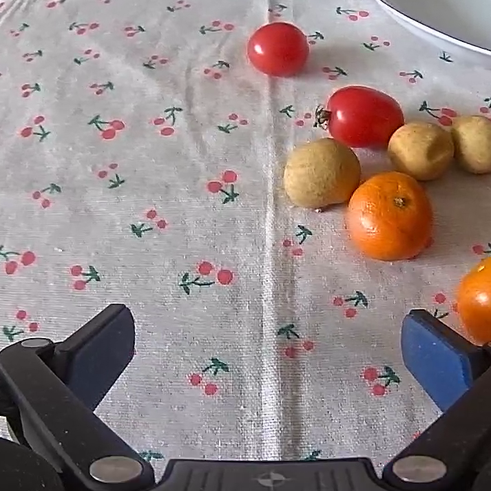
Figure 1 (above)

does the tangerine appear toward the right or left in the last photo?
right
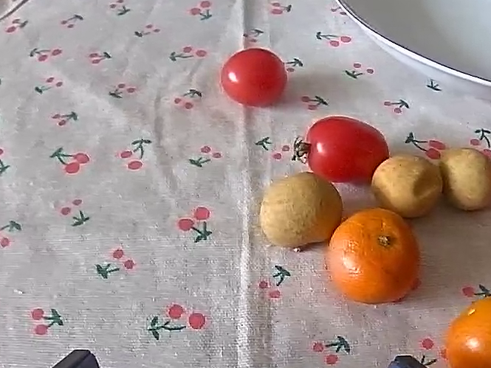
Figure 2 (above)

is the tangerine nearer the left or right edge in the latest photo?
right
